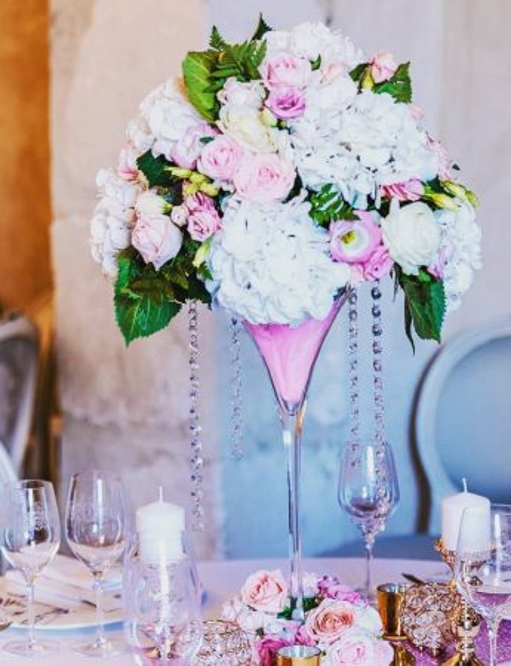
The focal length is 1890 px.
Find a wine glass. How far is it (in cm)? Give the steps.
Pixel: (97, 540)
Edges: (95, 471), (101, 656)
Apparent size = √((101 - 95)² + (656 - 471)²) = 185 px
Real size ≈ 22.3 cm
Distance from the camera = focal length · real size / apparent size = 1890 · 22.3 / 185 = 227.8 cm
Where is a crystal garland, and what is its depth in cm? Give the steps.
Pixel: (194, 419)
Edges: (191, 301), (197, 529)
Apparent size = √((197 - 191)² + (529 - 301)²) = 228 px
Real size ≈ 27.1 cm
Distance from the camera = focal length · real size / apparent size = 1890 · 27.1 / 228 = 224.6 cm
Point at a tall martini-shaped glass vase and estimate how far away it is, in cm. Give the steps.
Pixel: (291, 400)
Edges: (291, 326), (294, 619)
Apparent size = √((294 - 291)² + (619 - 326)²) = 293 px
Real size ≈ 34.0 cm
Distance from the camera = focal length · real size / apparent size = 1890 · 34.0 / 293 = 219.3 cm
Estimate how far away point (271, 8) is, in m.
3.167
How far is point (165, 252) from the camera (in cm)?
212.1
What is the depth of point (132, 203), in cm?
220.1
